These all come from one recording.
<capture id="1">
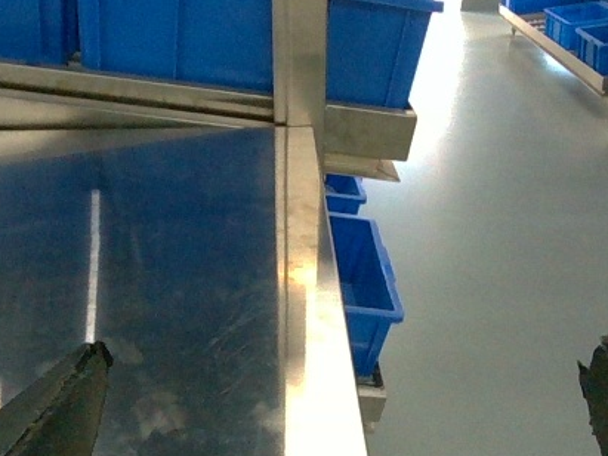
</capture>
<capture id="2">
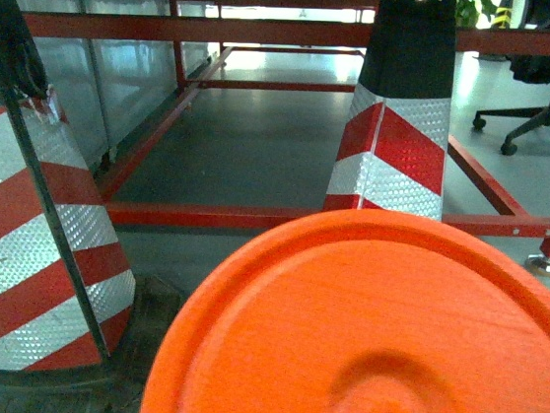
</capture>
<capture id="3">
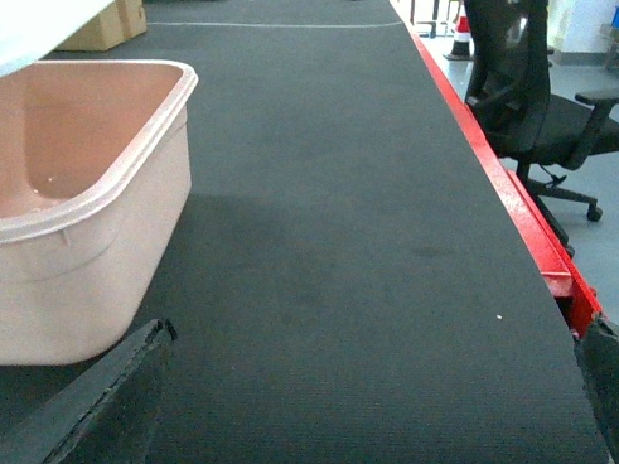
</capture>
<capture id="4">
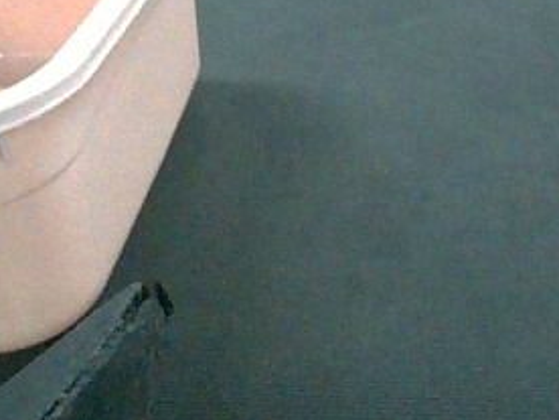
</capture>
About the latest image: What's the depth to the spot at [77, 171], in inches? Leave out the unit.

14.1

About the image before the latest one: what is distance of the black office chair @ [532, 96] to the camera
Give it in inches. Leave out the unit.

62.3

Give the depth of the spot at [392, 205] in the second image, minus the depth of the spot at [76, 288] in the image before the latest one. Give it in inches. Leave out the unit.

9.3

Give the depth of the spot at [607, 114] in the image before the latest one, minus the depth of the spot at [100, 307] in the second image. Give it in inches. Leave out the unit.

36.6

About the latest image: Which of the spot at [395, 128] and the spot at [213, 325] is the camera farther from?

spot at [395, 128]

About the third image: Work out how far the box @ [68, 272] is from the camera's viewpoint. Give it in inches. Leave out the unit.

12.3

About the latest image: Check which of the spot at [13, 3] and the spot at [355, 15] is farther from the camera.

spot at [355, 15]

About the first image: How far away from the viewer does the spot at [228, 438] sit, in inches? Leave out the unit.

13.4

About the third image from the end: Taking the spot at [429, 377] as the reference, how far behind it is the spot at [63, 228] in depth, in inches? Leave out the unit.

17.9

